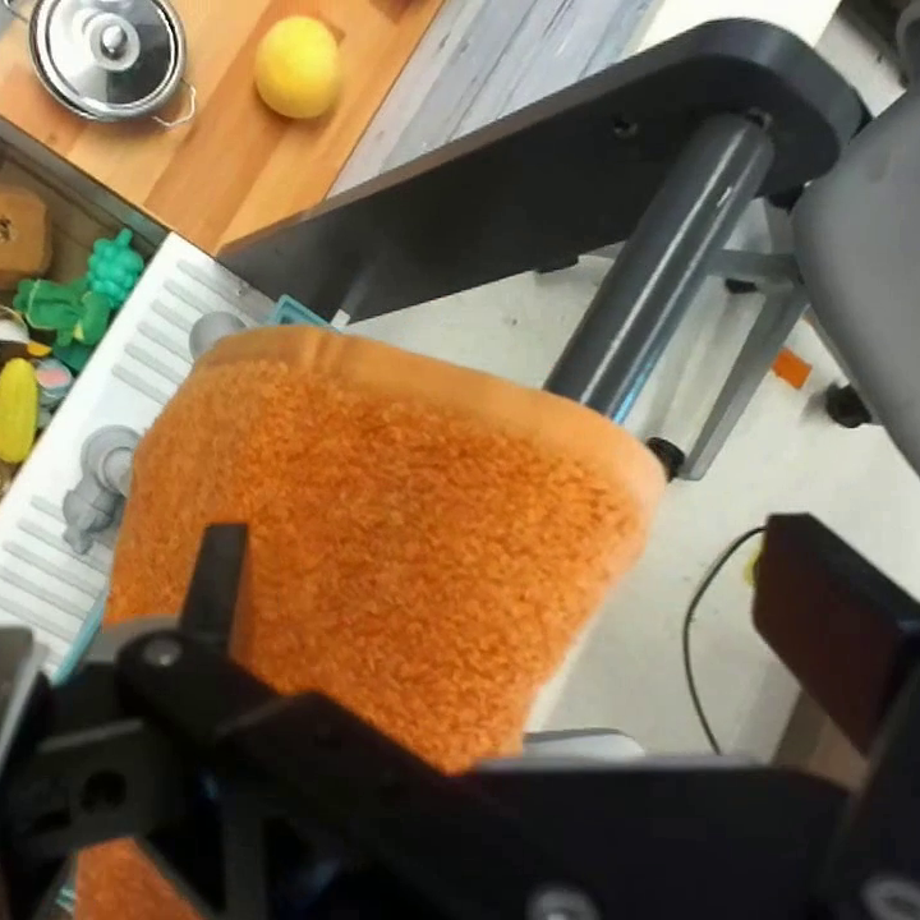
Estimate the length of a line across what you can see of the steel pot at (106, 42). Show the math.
Actual size ≈ 9.6 cm
Edge pixels: (33, 63), (184, 63)
Size in the image = 184 − 33 = 151 px
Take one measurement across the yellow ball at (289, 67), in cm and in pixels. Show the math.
Actual size ≈ 5.8 cm
Edge pixels: (256, 67), (340, 67)
Size in the image = 340 − 256 = 84 px
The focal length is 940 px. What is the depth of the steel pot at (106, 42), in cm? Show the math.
Distance from the camera = focal length × actual size / size in the image = 940 × 9.6 / 151 = 59.8 cm
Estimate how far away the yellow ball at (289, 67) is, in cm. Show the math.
Distance from the camera = focal length × actual size / size in the image = 940 × 5.8 / 84 = 64.9 cm
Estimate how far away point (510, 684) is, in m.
0.211
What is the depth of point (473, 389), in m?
0.222
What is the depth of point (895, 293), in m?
1.047
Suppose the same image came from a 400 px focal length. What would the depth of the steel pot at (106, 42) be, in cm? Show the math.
Distance from the camera = focal length × actual size / size in the image = 400 × 9.6 / 151 = 25.4 cm
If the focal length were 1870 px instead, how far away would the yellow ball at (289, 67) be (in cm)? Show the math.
Distance from the camera = focal length × actual size / size in the image = 1870 × 5.8 / 84 = 129.1 cm
